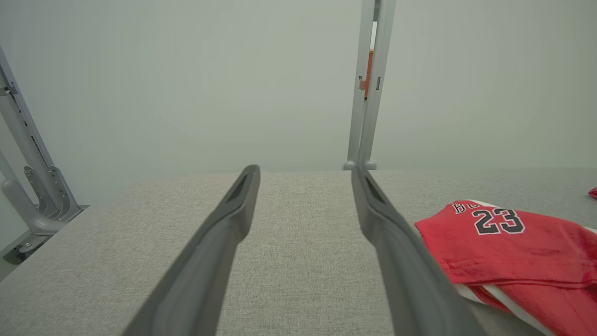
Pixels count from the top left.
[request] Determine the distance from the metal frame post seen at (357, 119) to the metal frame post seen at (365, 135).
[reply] 5.8 centimetres.
